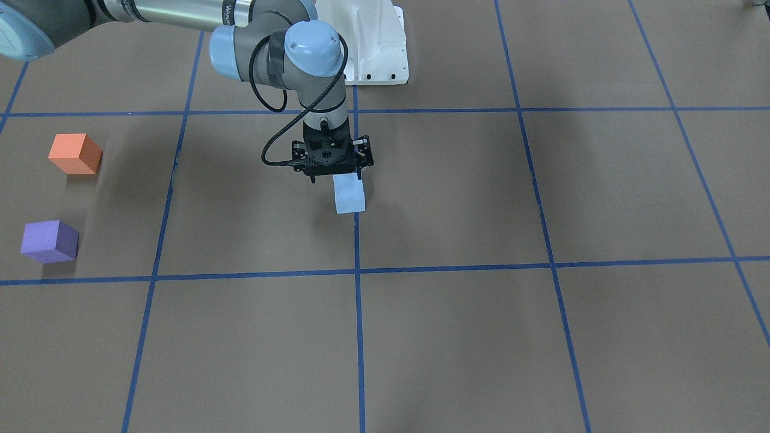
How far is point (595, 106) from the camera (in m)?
1.039
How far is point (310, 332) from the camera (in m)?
0.779
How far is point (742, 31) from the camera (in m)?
1.185
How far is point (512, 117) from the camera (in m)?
1.012
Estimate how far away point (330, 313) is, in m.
0.798
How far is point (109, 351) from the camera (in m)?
0.751
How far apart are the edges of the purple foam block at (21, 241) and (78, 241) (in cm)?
8.4
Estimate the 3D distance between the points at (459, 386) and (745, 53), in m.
1.204
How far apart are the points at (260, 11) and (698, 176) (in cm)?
100.5
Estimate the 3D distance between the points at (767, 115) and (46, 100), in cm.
176.5
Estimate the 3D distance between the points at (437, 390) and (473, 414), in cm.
7.2
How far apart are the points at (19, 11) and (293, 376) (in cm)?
70.5
